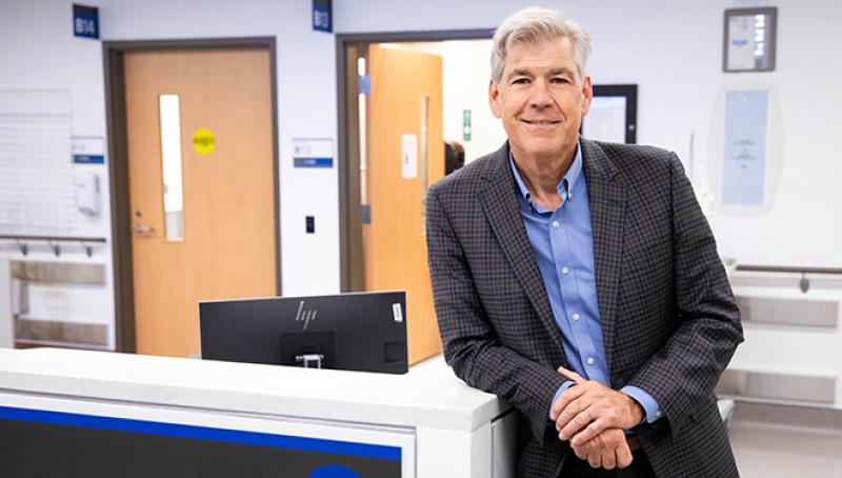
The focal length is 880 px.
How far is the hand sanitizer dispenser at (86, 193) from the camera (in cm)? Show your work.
Endpoints: (88, 171), (88, 215)
Real size ≈ 27.6 cm
Size in the image = 215 - 171 = 44 px
Distance from the camera = focal length · real size / size in the image = 880 · 27.6 / 44 = 552.0 cm
